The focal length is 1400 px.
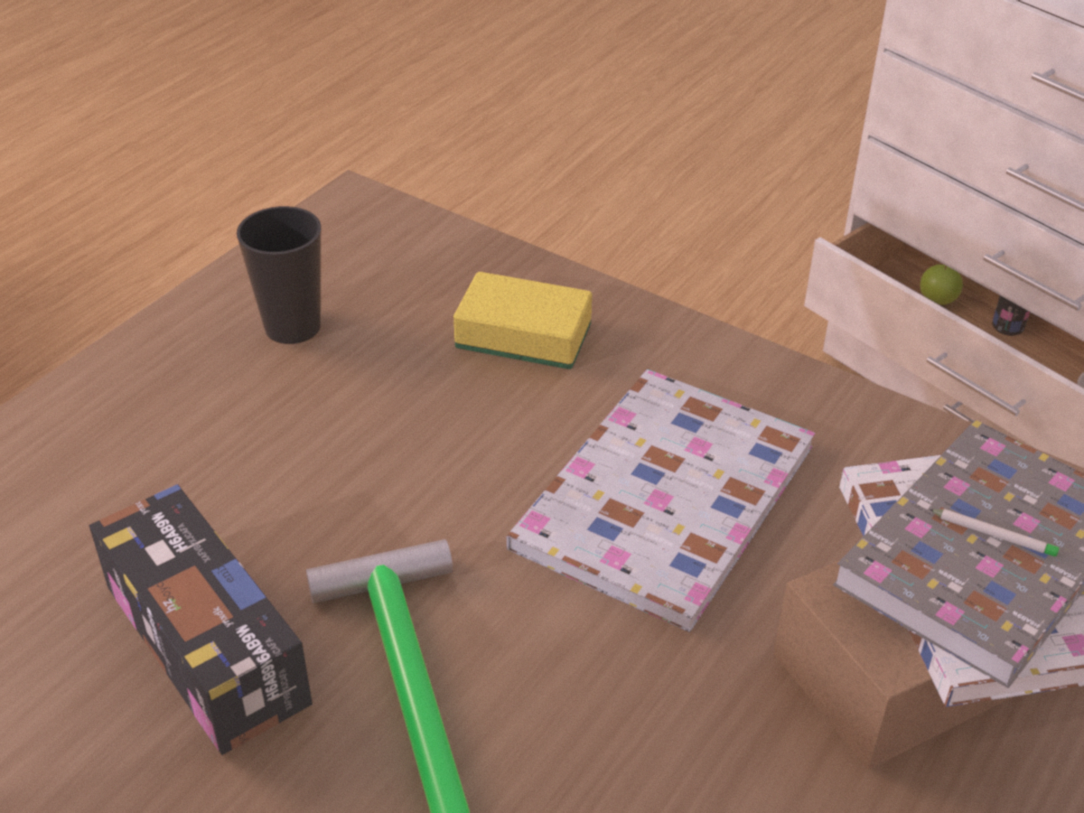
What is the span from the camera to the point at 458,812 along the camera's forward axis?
3.013 ft

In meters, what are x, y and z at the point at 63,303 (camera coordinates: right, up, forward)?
(-0.900, 0.193, 2.638)

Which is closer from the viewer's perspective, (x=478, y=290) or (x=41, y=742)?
(x=41, y=742)

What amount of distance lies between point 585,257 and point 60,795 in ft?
6.345

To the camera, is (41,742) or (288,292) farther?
(288,292)

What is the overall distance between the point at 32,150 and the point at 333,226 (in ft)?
6.066

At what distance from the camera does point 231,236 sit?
280.6 centimetres

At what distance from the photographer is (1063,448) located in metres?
2.080

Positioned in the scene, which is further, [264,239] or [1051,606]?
[264,239]

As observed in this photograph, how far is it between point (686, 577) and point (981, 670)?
0.813 feet

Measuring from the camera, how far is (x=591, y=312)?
1.330m

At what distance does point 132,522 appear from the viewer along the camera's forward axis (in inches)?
41.16

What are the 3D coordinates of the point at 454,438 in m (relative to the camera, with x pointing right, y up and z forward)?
(-0.076, -0.028, 1.222)

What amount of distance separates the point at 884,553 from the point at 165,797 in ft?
1.697

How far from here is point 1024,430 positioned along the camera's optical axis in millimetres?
2123

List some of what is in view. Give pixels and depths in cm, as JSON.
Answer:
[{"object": "hammer", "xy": [403, 653], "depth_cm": 101.5}, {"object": "cup", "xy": [285, 272], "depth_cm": 125.0}]

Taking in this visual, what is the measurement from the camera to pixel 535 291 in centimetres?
131.6

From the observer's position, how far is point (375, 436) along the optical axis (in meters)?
1.223
